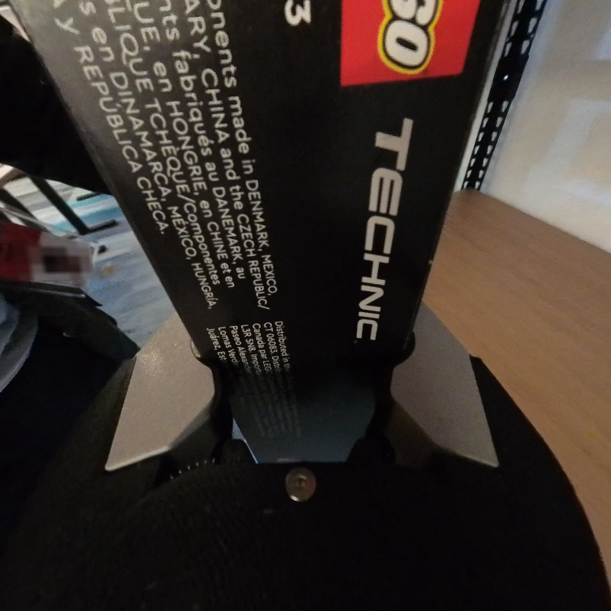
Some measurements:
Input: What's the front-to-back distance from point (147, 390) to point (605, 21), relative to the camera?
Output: approximately 346 millimeters
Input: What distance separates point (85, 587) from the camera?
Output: approximately 39 millimeters
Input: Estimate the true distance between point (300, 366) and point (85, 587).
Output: approximately 61 millimeters
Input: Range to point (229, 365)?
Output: approximately 85 millimeters
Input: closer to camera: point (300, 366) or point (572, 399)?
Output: point (300, 366)
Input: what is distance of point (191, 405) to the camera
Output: approximately 70 millimeters
